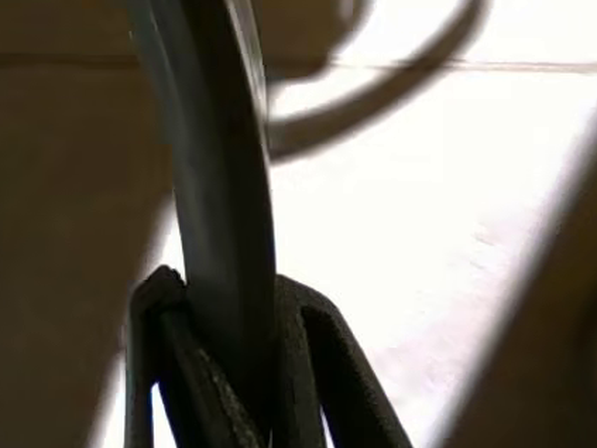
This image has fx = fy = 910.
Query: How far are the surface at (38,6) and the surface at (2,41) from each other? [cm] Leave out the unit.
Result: 1.1
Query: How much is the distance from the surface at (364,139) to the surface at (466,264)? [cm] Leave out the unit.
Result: 6.7
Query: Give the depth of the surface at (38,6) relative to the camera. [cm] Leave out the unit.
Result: 18.7
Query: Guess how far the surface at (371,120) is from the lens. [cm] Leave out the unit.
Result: 23.8
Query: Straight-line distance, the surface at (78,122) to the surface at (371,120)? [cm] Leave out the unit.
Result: 7.5
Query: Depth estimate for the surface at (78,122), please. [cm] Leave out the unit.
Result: 20.7
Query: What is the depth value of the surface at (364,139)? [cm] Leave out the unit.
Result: 24.1
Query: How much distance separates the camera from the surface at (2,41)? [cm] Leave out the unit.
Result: 18.8
